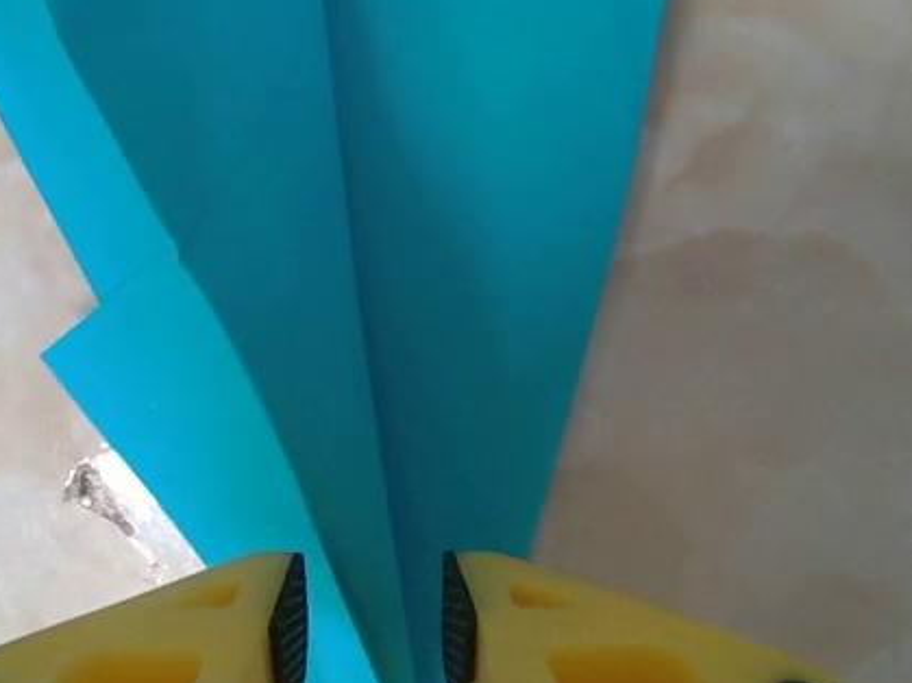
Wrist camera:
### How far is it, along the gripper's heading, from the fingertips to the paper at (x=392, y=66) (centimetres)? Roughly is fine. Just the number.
4

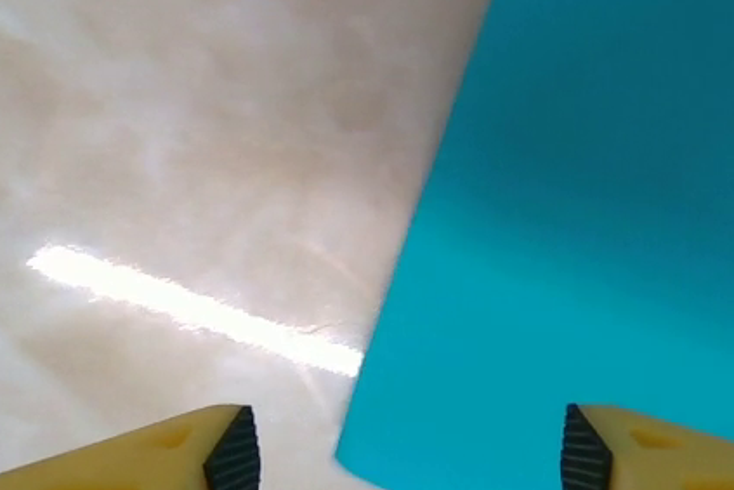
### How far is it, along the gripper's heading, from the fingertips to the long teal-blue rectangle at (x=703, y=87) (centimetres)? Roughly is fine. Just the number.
7

